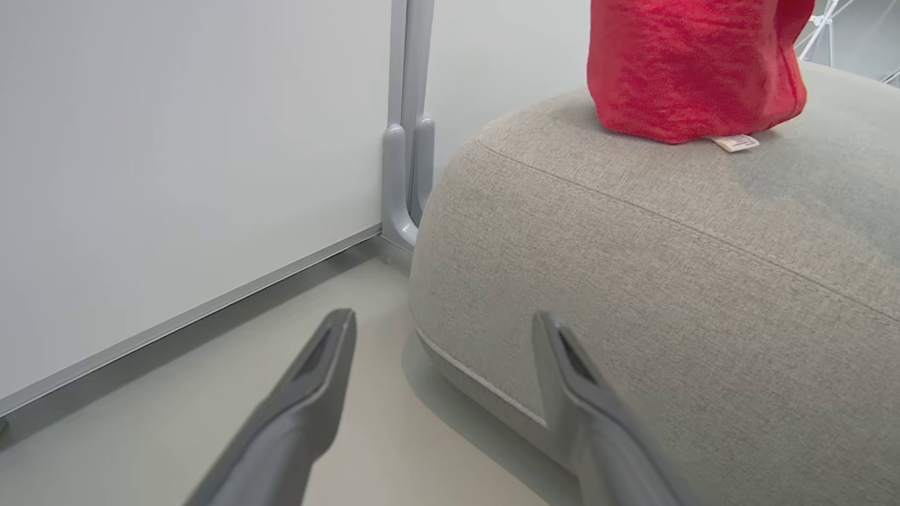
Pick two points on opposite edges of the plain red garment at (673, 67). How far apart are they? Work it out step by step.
True span: about 15.7 cm
Opposite edges: (587, 67), (799, 67)
Span in pixels = 799 - 587 = 212 px
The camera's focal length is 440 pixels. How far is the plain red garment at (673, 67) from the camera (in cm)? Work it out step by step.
Depth = focal length * true span / span in pixels = 440 * 15.7 / 212 = 32.6 cm
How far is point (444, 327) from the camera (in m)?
0.445
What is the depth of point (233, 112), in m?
0.456
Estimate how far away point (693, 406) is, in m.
0.302
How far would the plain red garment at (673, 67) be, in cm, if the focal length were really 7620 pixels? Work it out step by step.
Depth = focal length * true span / span in pixels = 7620 * 15.7 / 212 = 564.3 cm
